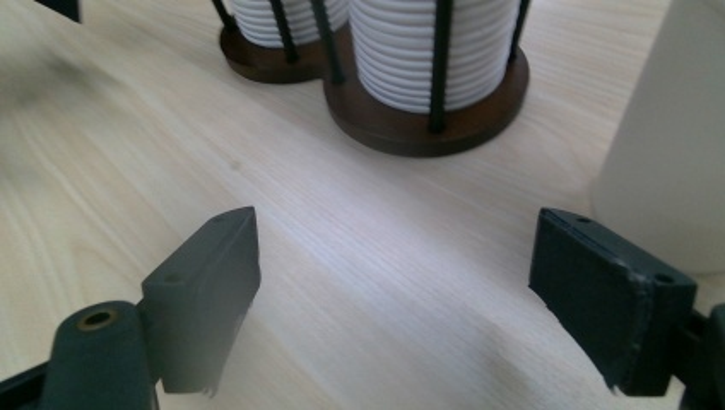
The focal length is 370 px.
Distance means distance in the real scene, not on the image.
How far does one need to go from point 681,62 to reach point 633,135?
0.028 metres

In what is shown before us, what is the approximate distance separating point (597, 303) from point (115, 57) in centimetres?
33.0

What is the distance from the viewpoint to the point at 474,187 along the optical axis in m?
0.163

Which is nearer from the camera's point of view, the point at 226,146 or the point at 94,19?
the point at 226,146

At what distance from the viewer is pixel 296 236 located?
161mm

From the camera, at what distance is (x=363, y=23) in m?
0.157

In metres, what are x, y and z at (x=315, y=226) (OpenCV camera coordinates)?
(-0.020, 0.010, 0.163)

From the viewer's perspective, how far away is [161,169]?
0.645 ft

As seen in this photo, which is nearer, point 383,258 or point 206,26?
point 383,258

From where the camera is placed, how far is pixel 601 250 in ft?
0.240

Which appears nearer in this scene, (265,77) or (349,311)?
(349,311)

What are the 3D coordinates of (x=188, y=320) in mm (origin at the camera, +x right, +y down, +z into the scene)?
(-30, 20, 64)

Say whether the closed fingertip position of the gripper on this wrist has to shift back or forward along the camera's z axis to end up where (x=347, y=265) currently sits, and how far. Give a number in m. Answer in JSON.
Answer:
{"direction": "forward", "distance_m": 0.037}

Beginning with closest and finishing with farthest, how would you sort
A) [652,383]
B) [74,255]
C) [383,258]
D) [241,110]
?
1. [652,383]
2. [383,258]
3. [74,255]
4. [241,110]

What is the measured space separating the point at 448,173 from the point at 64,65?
0.297m

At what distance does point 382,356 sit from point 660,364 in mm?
81

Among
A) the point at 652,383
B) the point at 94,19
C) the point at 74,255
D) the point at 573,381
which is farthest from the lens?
the point at 94,19

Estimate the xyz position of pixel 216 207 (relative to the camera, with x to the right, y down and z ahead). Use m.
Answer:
(-0.069, 0.002, 0.176)

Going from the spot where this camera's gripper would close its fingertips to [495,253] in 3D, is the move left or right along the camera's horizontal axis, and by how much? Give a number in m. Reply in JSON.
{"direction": "right", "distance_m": 0.043}

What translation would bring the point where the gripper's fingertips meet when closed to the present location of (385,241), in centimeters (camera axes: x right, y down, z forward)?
(0.1, 0.9, 4.1)

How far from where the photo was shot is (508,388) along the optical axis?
117 millimetres

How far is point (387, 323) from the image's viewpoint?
134mm

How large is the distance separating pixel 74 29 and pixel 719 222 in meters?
0.426

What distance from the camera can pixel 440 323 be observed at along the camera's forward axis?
5.18 inches

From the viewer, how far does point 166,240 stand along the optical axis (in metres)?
0.169

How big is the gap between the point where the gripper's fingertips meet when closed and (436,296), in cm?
4.2

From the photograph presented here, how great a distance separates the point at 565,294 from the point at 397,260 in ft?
0.236
